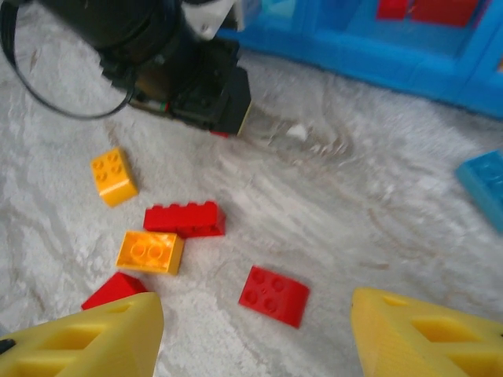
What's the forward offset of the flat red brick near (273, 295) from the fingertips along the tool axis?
around 4.1 in
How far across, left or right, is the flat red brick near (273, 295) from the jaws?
0.6 in right
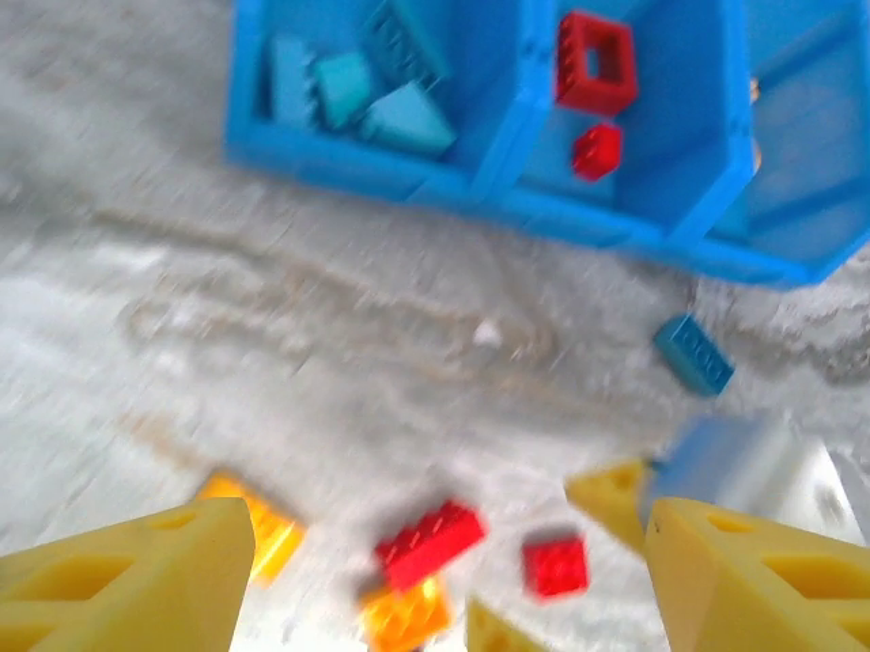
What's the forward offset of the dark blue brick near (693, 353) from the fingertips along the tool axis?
around 11.8 in
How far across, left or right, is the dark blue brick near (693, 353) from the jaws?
7.6 in right
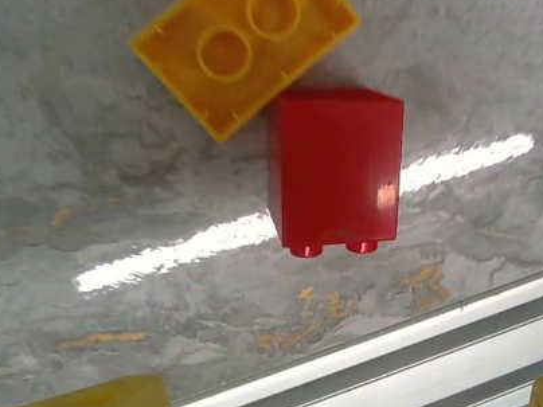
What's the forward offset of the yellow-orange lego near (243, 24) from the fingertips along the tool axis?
around 2.6 in
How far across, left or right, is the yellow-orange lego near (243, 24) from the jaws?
1.0 in left
